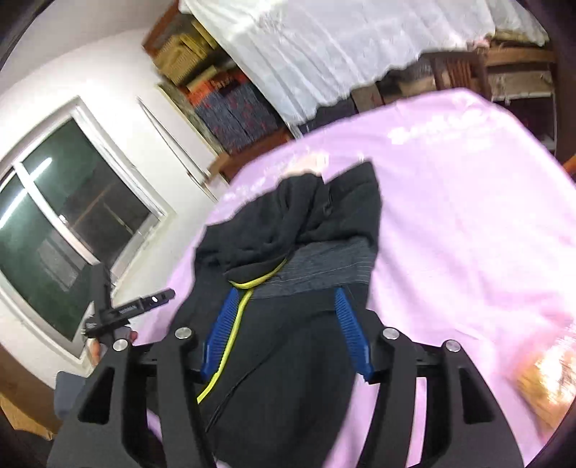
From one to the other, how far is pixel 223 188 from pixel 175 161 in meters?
0.455

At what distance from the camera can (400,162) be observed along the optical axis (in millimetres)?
327

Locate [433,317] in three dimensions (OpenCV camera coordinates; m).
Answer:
(0.126, 0.071, 0.151)

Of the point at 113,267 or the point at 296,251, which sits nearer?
the point at 296,251

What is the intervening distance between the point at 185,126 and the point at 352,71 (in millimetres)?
1212

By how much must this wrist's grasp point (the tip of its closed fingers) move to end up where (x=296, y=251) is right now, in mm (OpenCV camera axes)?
(12, -15, 176)

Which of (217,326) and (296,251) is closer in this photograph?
(217,326)

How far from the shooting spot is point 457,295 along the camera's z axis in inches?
5.91

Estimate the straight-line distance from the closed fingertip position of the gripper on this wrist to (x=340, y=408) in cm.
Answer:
11.9

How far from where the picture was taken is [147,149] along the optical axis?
1184 millimetres

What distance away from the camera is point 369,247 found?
9.38 inches

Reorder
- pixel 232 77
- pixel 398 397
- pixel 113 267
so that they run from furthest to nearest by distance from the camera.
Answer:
pixel 232 77 → pixel 113 267 → pixel 398 397

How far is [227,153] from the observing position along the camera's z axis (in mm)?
1696

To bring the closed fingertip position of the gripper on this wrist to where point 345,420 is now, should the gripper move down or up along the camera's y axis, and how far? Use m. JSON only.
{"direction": "down", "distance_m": 0.118}

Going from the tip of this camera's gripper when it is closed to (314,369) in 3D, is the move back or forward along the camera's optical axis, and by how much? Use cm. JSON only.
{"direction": "forward", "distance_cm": 5.3}

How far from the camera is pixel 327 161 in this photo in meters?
0.516

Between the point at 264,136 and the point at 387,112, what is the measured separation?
1.124m

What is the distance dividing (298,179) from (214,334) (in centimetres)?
30.1

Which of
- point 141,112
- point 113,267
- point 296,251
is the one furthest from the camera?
point 141,112

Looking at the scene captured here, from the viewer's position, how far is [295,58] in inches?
34.48

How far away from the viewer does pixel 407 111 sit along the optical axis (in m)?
0.452

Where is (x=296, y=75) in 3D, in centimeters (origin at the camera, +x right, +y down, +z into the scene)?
(4.9, -85.4, 95.1)

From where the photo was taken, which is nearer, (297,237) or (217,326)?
(217,326)

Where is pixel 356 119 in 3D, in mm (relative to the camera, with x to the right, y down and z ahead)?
(215, -361, 597)

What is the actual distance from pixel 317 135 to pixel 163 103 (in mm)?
1317

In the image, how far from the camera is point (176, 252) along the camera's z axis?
4.260ft

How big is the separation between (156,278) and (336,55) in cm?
160.1
